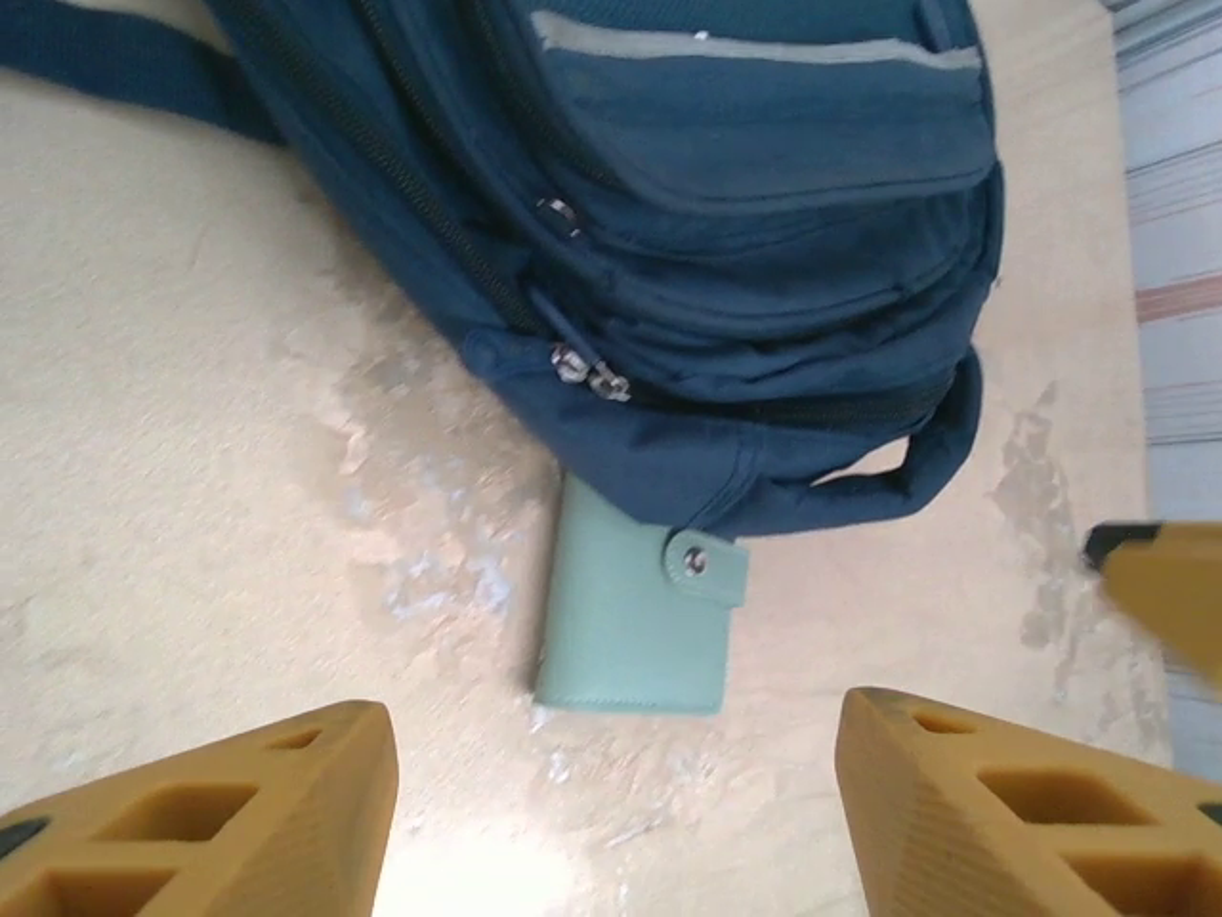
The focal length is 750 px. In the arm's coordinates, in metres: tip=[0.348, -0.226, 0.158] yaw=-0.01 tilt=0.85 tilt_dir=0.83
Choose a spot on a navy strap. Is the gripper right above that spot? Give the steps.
Navy strap: pixel (100, 52)
Going straight down, the gripper lands at: (301, 630)
Error right in the image ≈ -0.059 m
Error up in the image ≈ 0.144 m
Image right, in the arm's axes = (cos(yaw), sin(yaw)) = (cos(-0.01), sin(-0.01)) = (1.000, -0.010)
Image up, in the arm's axes = (-sin(yaw), cos(yaw)) = (0.010, 1.000)
Move = error right × image right + error up × image up = -0.059 × (1.000, -0.010) + 0.144 × (0.010, 1.000) = (-0.058, 0.145) m
New position = tip + move = (0.348, -0.226) + (-0.058, 0.145) = (0.290, -0.081) m
Distance to move = √((-0.058)² + 0.145²) = 0.156 m
Lined up (within 0.02 m)? 0.156 ≥ 0.02, so no
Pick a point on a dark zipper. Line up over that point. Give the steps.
Dark zipper: pixel (260, 29)
Going straight down, the gripper lands at: (301, 630)
Error right in the image ≈ -0.028 m
Error up in the image ≈ 0.145 m
Image right, in the arm's axes = (cos(yaw), sin(yaw)) = (cos(-0.01), sin(-0.01)) = (1.000, -0.010)
Image up, in the arm's axes = (-sin(yaw), cos(yaw)) = (0.010, 1.000)
Move = error right × image right + error up × image up = -0.028 × (1.000, -0.010) + 0.145 × (0.010, 1.000) = (-0.027, 0.145) m
New position = tip + move = (0.348, -0.226) + (-0.027, 0.145) = (0.321, -0.081) m
Distance to move = √((-0.027)² + 0.145²) = 0.147 m
Lined up to begin with (within 0.02 m)? 0.147 ≥ 0.02, so no
